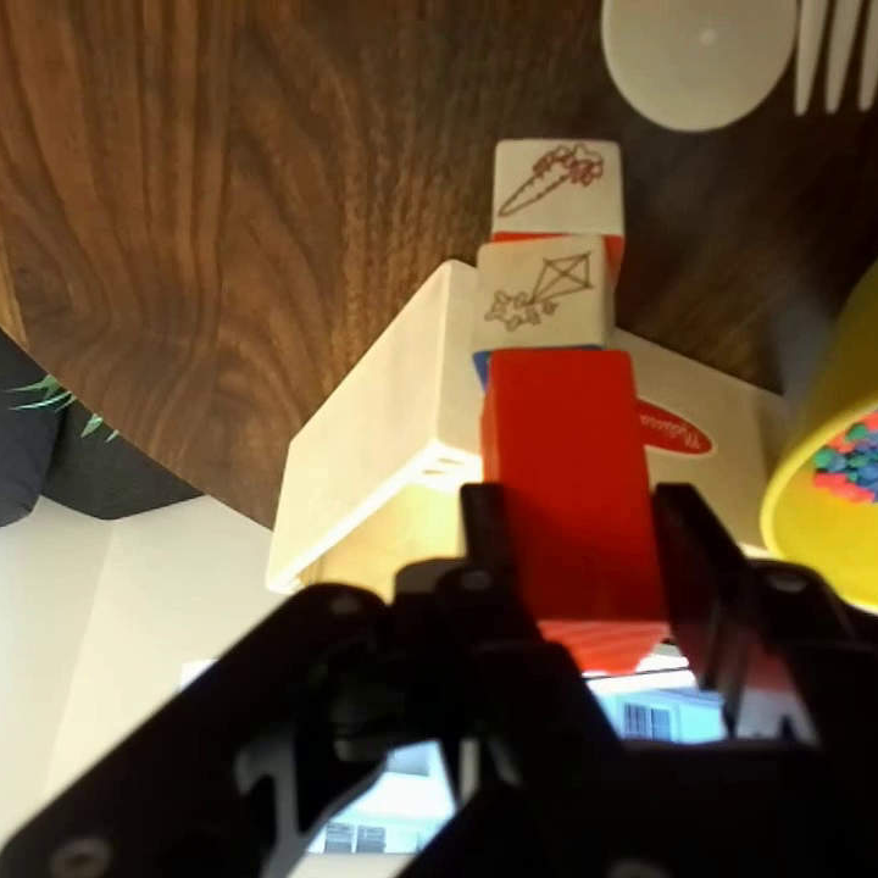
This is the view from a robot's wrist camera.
For the white block at (555, 174), the width is 29 millimeters.
Seen from the camera, the orange block at (560, 418) lies at a depth of 173 millimeters.
